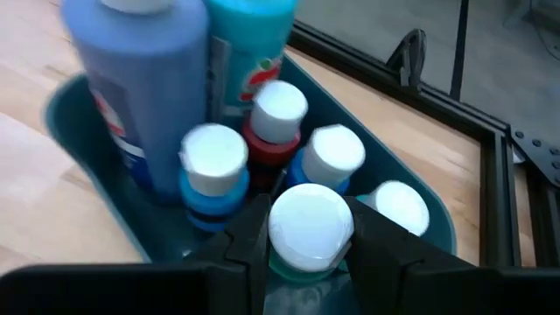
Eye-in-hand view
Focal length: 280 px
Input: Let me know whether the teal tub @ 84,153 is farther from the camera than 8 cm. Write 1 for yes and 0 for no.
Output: 1
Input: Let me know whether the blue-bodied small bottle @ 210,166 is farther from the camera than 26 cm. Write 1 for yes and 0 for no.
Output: 0
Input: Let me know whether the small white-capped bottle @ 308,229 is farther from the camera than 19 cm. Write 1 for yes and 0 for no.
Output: 0
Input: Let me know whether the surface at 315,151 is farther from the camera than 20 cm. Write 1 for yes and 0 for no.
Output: 0
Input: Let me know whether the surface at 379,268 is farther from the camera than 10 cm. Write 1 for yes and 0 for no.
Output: 0
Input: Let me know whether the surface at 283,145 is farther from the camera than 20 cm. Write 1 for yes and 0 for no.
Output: 0
